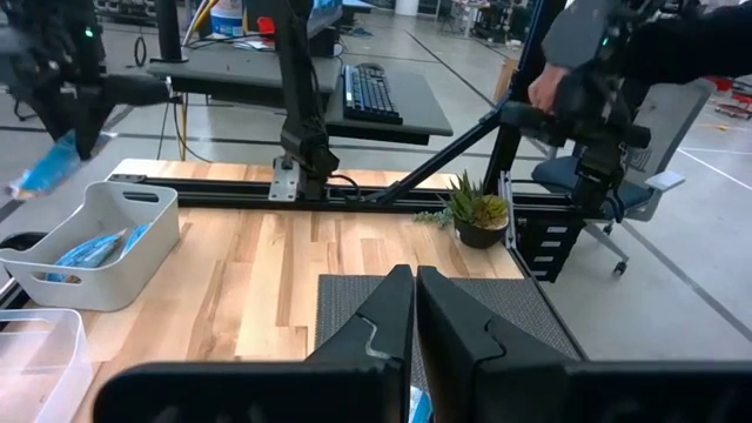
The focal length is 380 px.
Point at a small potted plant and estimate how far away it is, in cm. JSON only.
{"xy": [478, 210], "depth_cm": 67.3}
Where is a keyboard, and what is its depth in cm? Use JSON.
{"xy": [369, 103], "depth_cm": 104.8}
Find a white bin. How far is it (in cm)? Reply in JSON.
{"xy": [108, 288], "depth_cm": 46.8}
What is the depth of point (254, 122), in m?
3.172
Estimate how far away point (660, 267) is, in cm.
212.1
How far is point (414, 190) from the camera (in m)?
0.805
